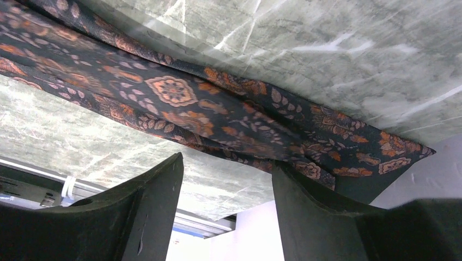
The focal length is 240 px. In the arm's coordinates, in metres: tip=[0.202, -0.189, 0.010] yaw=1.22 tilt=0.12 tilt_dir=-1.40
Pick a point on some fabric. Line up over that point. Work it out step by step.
Fabric: at (226, 114)
Going straight down, the gripper lands at: (226, 159)
Offset right in the image ≈ 0.003 m
Offset up in the image ≈ 0.048 m
Image right, in the arm's axes = (cos(yaw), sin(yaw)) = (cos(1.22), sin(1.22)) = (0.344, 0.939)
Image up, in the arm's axes = (-sin(yaw), cos(yaw)) = (-0.939, 0.344)
Move = offset right * image right + offset up * image up = 0.003 * (0.344, 0.939) + 0.048 * (-0.939, 0.344) = (-0.044, 0.019) m
New position = tip + move = (0.202, -0.189) + (-0.044, 0.019) = (0.158, -0.170) m
Length of the move = sqrt((-0.044)^2 + 0.019^2) = 0.048 m
Lined up to begin with (within 0.02 m)? 0.048 >= 0.02, so no
